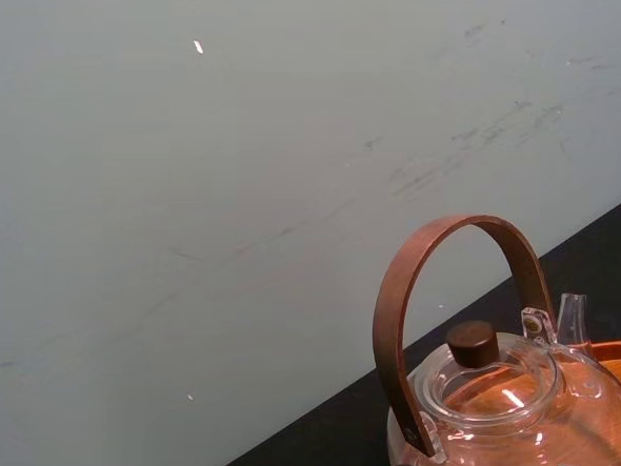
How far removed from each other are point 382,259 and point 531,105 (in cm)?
22.7

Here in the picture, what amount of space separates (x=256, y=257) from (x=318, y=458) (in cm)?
18.9

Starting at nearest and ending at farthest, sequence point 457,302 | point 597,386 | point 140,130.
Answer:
point 597,386, point 140,130, point 457,302

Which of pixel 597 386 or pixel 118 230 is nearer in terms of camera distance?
pixel 597 386

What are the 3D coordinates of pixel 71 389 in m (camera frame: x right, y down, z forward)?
(-0.221, 0.145, 0.380)

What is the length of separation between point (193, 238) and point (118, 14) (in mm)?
196

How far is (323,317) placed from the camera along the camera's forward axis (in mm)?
424

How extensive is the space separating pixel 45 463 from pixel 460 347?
403 mm

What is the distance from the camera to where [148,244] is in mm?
375

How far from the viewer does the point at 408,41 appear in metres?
0.394

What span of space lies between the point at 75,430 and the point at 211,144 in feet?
0.976

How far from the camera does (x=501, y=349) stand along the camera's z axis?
22.0 cm

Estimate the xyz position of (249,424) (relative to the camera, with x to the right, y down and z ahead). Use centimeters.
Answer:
(-6.3, 19.9, 43.0)

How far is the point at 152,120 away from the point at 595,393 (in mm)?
360

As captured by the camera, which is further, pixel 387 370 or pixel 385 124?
pixel 385 124

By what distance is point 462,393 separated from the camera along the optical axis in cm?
22.3

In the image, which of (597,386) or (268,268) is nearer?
(597,386)

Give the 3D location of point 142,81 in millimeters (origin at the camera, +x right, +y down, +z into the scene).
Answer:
(-142, -128, 351)

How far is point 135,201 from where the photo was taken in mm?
366

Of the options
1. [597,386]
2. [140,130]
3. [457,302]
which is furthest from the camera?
[457,302]

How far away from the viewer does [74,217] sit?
0.357 metres

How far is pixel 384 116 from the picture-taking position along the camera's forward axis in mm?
403

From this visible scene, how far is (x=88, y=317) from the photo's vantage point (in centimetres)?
37.3
